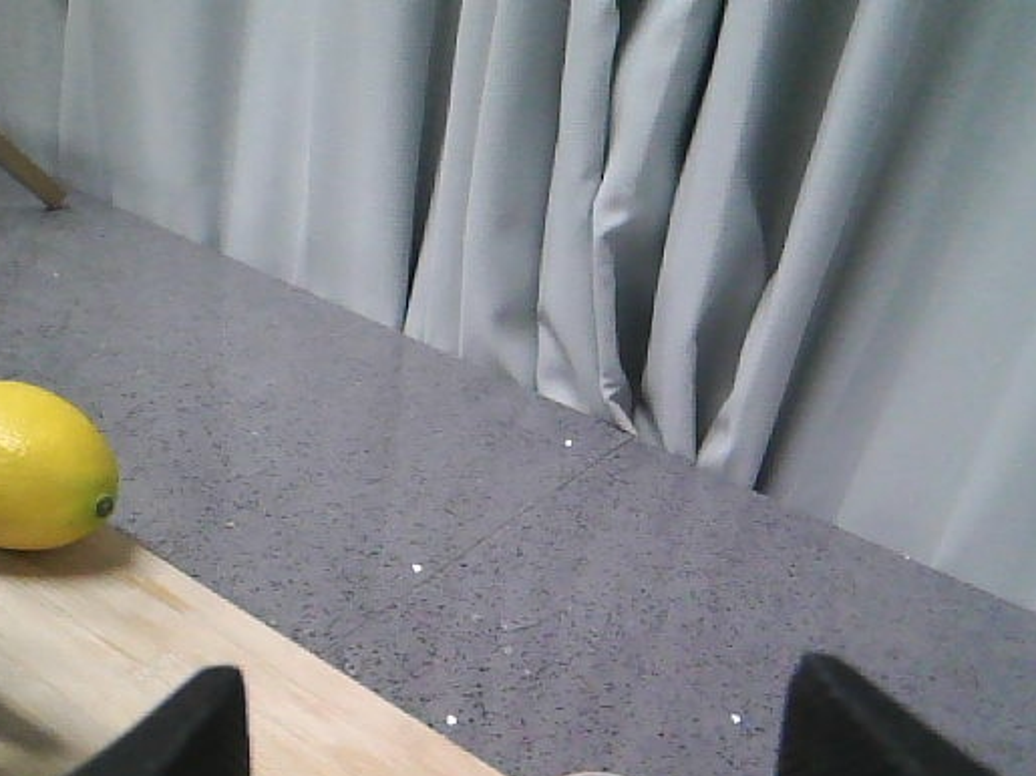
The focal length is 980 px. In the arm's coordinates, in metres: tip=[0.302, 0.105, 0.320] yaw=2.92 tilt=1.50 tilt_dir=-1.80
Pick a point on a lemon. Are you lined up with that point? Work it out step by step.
Lemon: at (43, 477)
Where the gripper would land, going straight down: below the image
Error right in the image ≈ -0.166 m
Error up in the image ≈ 0.247 m
Image right, in the arm's axes = (cos(yaw), sin(yaw)) = (cos(2.92), sin(2.92)) = (-0.976, 0.220)
Image up, in the arm's axes = (-sin(yaw), cos(yaw)) = (-0.220, -0.976)
Move = error right × image right + error up × image up = -0.166 × (-0.976, 0.220) + 0.247 × (-0.220, -0.976) = (0.108, -0.278) m
Goal = tip + move = (0.302, 0.105) + (0.108, -0.278) = (0.410, -0.173) m
Length of the move = √(0.108² + (-0.278)²) = 0.298 m
Lined up (within 0.02 m)? 0.298 ≥ 0.02, so no
